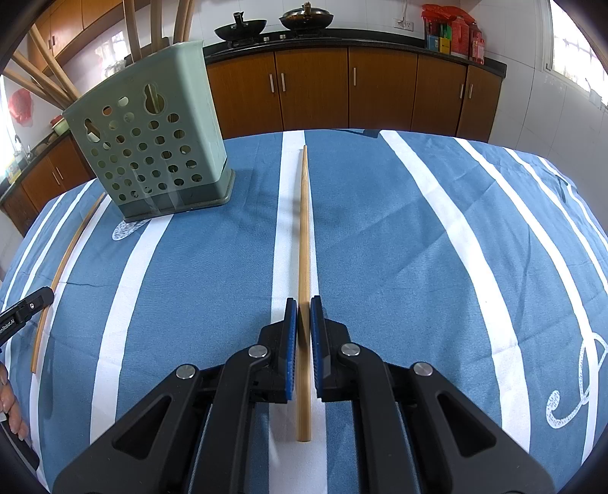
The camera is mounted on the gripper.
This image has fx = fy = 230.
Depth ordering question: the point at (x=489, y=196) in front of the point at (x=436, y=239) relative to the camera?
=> Nope
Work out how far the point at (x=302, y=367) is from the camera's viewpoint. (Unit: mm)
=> The camera is 107 millimeters from the point at (x=302, y=367).
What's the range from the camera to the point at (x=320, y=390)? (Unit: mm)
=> Approximately 63 millimeters.
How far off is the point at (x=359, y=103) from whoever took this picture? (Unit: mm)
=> Roughly 1117 millimeters.
